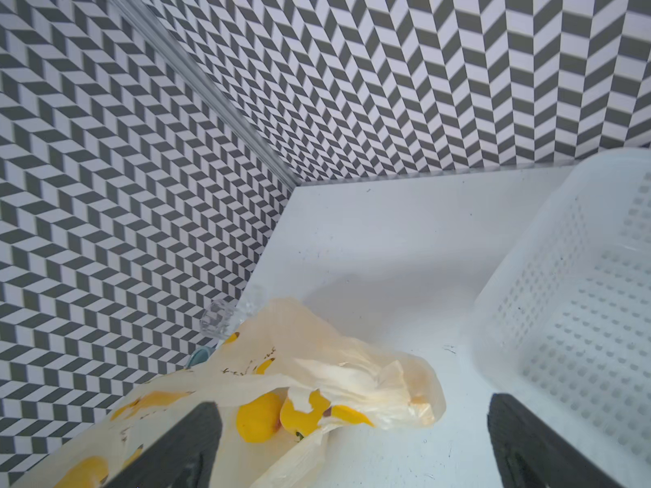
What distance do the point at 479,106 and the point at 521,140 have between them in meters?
0.084

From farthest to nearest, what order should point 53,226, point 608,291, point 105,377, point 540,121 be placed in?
point 105,377 → point 53,226 → point 540,121 → point 608,291

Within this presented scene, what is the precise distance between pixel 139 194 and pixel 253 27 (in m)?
0.368

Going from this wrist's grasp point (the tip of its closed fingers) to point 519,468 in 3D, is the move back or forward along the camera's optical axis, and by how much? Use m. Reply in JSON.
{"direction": "back", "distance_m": 0.019}

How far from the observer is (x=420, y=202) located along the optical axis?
51.0 cm

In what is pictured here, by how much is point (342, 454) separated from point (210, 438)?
36.1 cm

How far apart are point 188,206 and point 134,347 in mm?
309

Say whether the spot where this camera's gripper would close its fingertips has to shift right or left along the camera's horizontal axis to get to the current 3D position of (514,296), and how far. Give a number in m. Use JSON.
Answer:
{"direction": "right", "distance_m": 0.197}

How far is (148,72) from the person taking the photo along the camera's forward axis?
546 millimetres

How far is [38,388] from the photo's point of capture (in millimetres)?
478

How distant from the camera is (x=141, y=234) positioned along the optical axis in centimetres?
57.1

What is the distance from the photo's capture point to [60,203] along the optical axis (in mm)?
473

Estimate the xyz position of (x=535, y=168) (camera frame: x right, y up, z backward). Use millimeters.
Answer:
(324, 108, -421)

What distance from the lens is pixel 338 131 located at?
577mm

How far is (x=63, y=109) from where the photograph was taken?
46.2cm

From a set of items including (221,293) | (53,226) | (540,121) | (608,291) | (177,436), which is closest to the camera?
(177,436)

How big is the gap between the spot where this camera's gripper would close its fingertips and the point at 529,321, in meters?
0.320

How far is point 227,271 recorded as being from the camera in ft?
2.414

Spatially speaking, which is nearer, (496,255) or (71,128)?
(496,255)

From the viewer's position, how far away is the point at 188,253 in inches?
25.67

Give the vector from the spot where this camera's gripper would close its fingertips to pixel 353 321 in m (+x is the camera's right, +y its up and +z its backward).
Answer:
(0.043, -0.071, -0.369)

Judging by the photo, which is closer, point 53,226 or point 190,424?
point 190,424

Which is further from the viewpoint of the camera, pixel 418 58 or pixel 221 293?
pixel 221 293

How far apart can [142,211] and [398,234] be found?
0.520 m

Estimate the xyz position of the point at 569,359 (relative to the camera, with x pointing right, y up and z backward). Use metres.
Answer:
(0.266, -0.118, -0.292)

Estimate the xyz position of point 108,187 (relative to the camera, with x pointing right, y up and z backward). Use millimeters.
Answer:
(-410, 99, -522)

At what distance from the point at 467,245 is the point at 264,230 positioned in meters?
0.554
